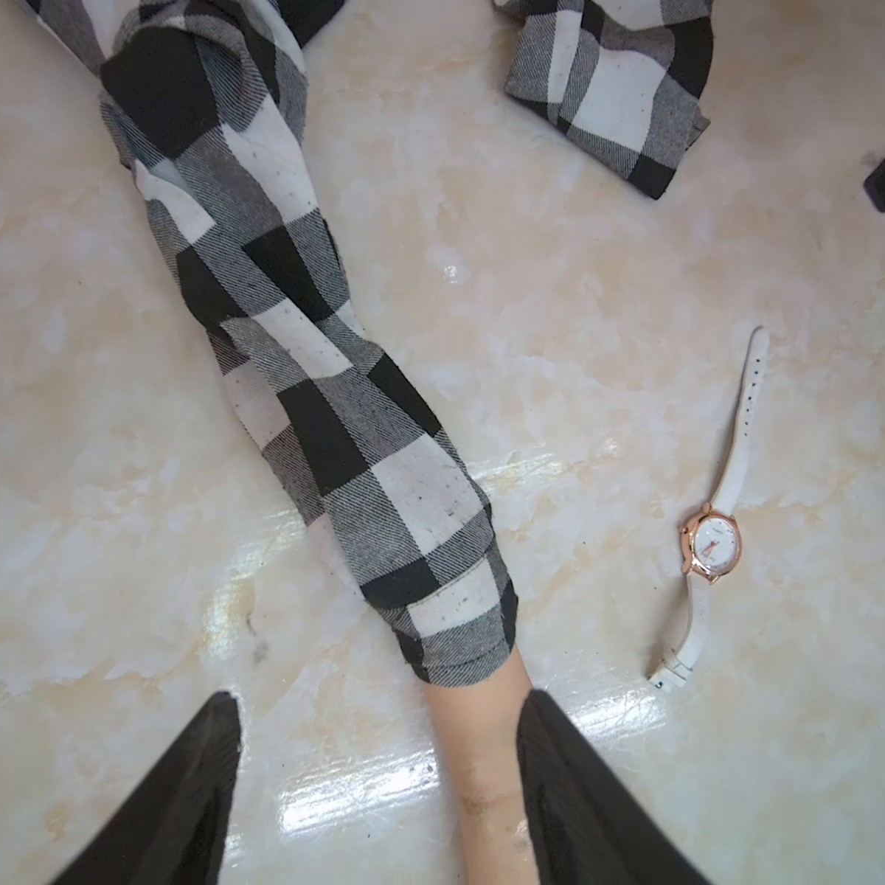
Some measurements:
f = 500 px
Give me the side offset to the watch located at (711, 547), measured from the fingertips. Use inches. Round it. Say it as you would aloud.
seven inches to the right
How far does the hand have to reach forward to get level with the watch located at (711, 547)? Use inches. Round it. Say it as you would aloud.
six inches
